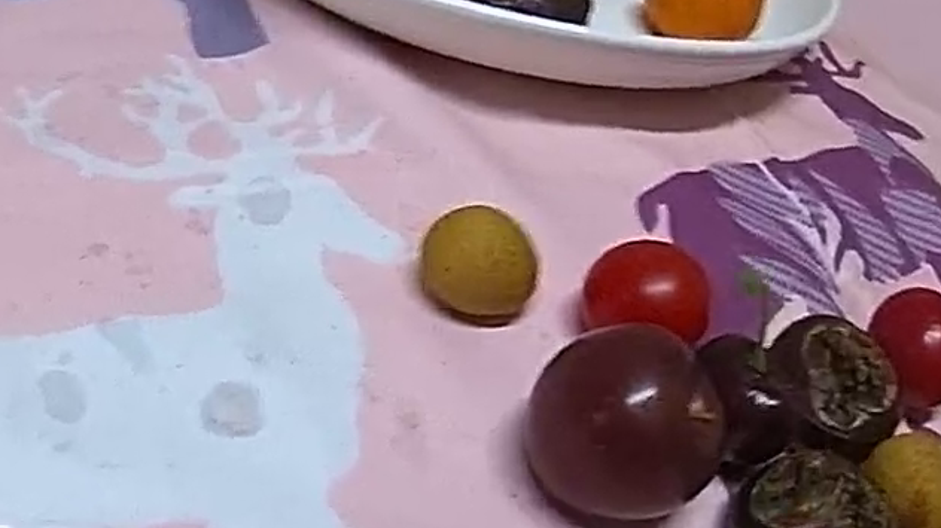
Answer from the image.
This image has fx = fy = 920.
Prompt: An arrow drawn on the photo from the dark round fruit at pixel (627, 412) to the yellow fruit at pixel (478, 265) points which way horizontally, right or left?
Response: Left.

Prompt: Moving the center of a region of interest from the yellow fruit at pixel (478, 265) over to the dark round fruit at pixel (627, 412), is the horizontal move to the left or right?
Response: Right.

